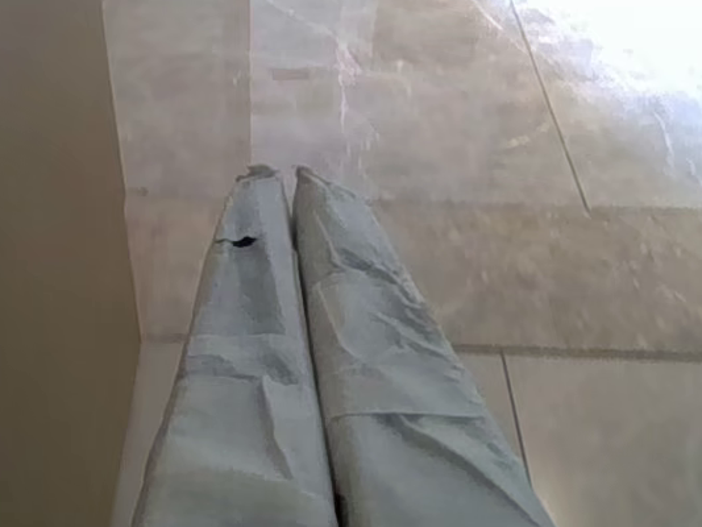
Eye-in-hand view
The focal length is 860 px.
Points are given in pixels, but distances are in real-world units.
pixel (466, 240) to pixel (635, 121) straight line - 15.4 inches
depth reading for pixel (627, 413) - 37.3 inches
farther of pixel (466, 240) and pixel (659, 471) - Pixel (466, 240)
